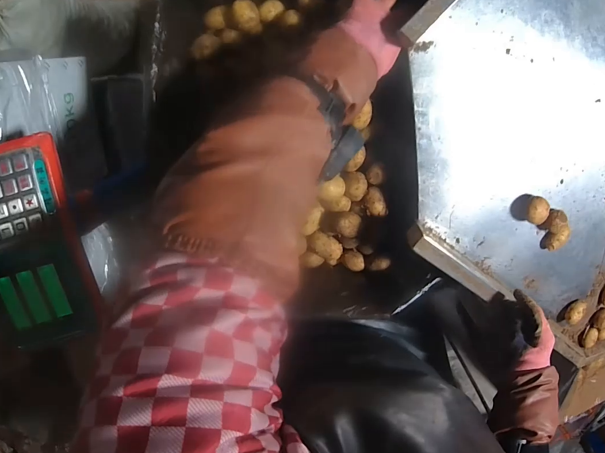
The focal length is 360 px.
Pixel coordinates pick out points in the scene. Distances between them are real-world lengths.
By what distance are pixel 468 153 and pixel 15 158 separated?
561 millimetres

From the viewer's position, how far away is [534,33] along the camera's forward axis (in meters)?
0.377

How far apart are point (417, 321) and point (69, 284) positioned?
56.2 centimetres

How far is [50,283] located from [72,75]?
392 millimetres

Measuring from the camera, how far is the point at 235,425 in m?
0.137

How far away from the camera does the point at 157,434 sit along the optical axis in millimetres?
120

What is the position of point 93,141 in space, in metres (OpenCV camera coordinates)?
(-0.394, -0.151, 0.568)

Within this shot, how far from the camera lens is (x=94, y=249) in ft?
1.721

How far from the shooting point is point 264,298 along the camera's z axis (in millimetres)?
199

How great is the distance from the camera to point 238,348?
170 millimetres

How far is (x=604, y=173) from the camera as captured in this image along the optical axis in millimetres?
448

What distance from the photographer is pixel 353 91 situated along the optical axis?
343 millimetres

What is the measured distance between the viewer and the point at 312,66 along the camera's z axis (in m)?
0.327

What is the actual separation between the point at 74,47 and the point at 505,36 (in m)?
1.012

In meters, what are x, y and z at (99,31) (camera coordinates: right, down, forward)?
(-0.620, -0.582, 0.826)

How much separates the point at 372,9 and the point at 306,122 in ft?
0.693

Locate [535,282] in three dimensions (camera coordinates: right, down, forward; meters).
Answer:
(0.409, 0.112, 0.521)

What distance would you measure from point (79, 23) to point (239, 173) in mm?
933
